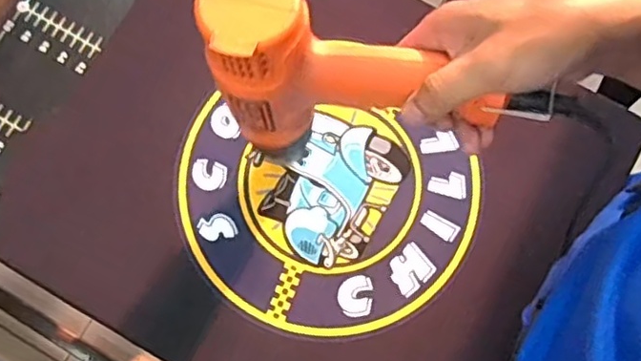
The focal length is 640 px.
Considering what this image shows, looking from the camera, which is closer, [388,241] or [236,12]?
[236,12]

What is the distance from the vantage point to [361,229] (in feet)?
1.849

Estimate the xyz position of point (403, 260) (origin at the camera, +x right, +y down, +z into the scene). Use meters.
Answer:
(0.073, 0.070, 0.558)

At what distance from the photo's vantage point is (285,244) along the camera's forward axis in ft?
1.830

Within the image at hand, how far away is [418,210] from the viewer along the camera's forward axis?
22.42 inches

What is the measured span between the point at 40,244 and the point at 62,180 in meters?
0.060

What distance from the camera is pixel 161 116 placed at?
0.593m

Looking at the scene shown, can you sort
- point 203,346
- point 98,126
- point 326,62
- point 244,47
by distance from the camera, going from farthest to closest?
point 98,126
point 203,346
point 326,62
point 244,47

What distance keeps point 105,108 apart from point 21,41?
0.104 m

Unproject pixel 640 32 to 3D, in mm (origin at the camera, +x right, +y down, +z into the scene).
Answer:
(165, -76, 336)

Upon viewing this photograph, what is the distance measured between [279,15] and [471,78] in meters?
0.111

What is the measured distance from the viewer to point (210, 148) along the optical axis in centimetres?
57.3

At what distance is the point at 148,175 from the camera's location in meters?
0.579

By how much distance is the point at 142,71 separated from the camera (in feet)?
1.963

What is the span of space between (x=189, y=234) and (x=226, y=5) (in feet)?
0.844

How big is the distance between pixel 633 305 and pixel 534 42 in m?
0.156

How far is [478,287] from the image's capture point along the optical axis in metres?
0.572

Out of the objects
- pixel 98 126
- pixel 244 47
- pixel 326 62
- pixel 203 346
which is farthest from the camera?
pixel 98 126

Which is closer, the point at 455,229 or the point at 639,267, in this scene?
the point at 639,267

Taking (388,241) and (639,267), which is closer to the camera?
(639,267)

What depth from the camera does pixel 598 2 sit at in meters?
0.337

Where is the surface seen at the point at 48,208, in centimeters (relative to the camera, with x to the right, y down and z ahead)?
(-24.5, 2.6, 56.9)

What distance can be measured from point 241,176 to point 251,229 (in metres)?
0.049
